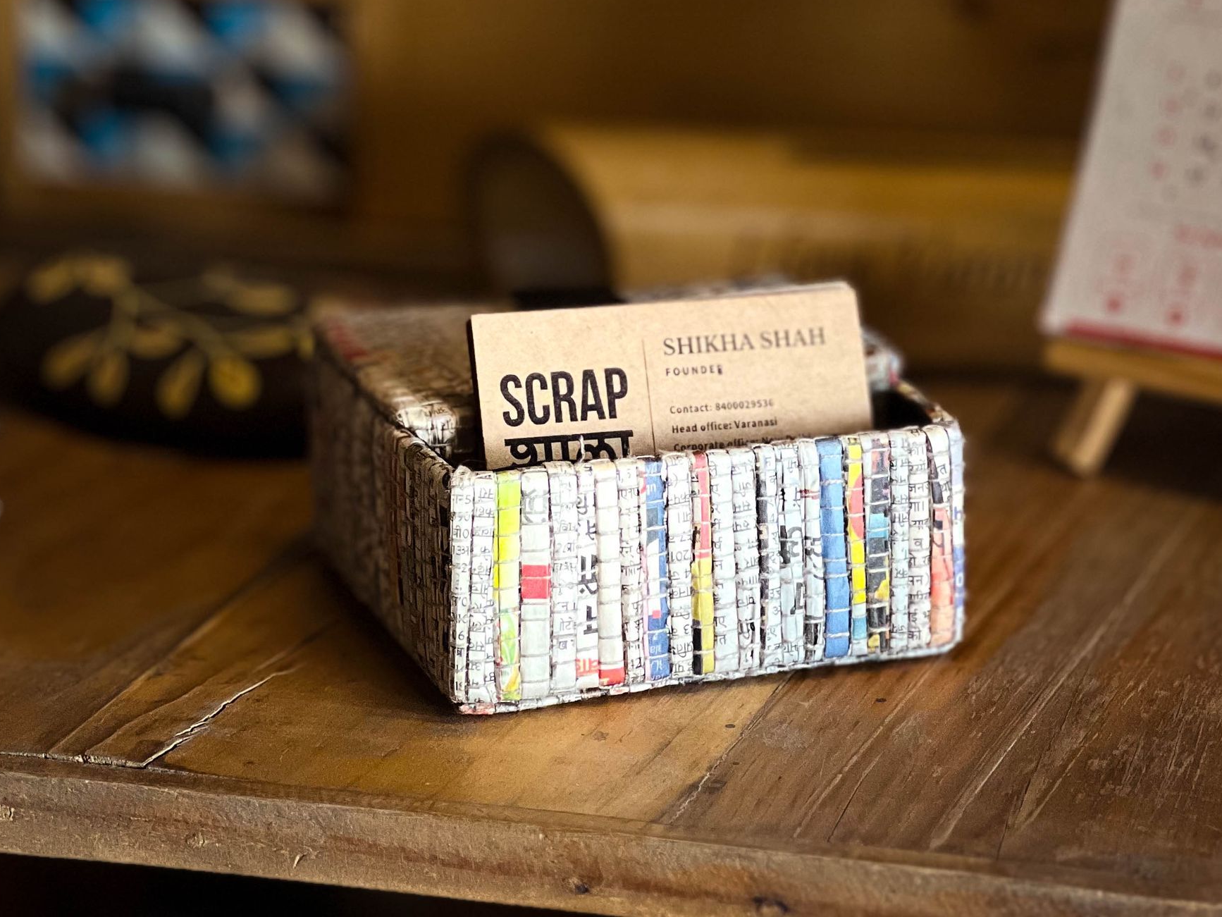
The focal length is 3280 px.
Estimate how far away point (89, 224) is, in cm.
110.5
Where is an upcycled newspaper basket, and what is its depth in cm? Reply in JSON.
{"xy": [624, 536], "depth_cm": 74.4}
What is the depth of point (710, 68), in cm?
107.4
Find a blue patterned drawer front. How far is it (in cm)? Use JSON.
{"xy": [182, 90], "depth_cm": 108.9}
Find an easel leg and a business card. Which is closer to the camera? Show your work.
Easel leg: at (1093, 425), depth ≈ 89.5 cm
Business card: at (667, 376), depth ≈ 76.1 cm
Compare the depths: 76.1 < 89.5
Closer to the camera: business card
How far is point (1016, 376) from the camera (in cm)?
97.0
